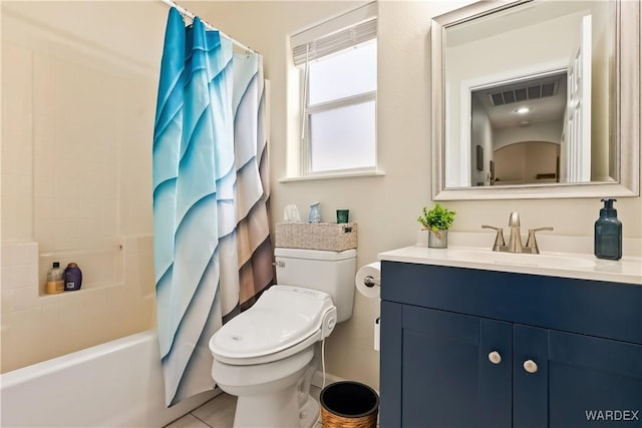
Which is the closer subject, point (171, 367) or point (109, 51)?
point (171, 367)

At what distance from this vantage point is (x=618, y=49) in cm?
107

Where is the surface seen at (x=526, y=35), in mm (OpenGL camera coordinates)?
(828, 720, -1235)

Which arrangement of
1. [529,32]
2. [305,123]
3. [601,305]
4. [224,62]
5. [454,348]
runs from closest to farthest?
[601,305]
[454,348]
[529,32]
[224,62]
[305,123]

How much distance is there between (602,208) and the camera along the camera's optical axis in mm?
1032

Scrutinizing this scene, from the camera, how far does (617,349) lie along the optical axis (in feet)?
2.44

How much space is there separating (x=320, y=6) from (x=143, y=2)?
1276mm

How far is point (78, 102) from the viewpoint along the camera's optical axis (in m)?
1.83

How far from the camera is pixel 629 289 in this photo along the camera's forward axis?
2.40 ft

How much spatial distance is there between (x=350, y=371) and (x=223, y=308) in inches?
29.7

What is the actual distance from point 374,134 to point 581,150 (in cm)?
90

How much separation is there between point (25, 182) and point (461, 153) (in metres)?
2.21

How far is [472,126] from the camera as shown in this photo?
1349mm

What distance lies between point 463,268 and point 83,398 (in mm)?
1440

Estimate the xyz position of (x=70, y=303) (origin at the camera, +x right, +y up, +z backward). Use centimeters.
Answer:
(-141, -50, -173)

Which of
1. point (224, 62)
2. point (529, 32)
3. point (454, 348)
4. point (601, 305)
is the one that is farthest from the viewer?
point (224, 62)

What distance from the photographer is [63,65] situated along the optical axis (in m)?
1.76

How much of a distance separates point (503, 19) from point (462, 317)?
48.2 inches

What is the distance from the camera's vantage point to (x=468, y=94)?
1351 millimetres

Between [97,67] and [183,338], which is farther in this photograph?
[97,67]

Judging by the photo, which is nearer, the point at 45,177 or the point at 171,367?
the point at 171,367

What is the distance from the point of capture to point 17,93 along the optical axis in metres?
1.61

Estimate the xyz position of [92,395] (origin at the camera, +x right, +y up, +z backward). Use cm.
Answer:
(-87, -69, -117)
